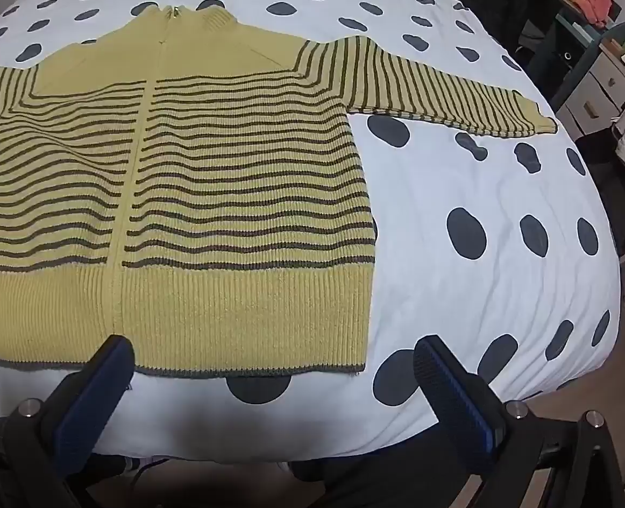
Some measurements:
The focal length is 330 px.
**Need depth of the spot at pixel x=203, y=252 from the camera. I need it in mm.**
269 mm.

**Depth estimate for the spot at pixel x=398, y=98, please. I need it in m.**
0.416 m.

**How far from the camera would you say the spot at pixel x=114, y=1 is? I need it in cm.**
47.0 cm.

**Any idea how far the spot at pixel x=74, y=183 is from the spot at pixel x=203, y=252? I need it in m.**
0.167 m.

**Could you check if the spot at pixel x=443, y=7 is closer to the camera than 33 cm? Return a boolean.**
False

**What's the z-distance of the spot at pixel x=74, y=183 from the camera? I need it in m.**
0.270 m.

